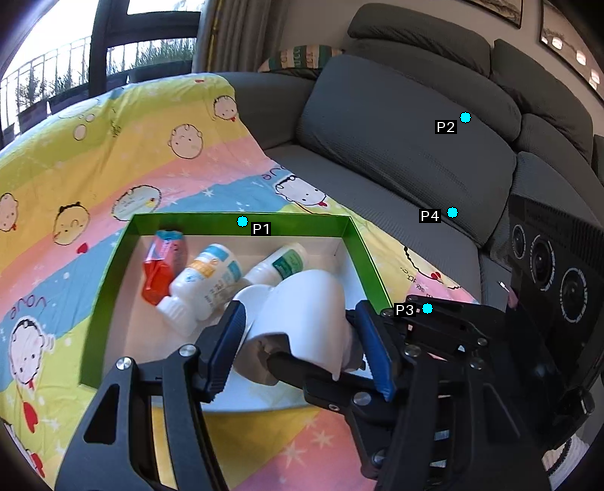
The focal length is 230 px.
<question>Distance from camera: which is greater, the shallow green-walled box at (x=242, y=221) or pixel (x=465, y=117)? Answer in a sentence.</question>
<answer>Pixel (x=465, y=117) is deeper.</answer>
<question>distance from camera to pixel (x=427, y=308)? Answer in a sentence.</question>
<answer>That's 131 millimeters.</answer>
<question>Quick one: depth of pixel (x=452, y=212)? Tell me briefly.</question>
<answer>Estimated at 528 millimeters.</answer>
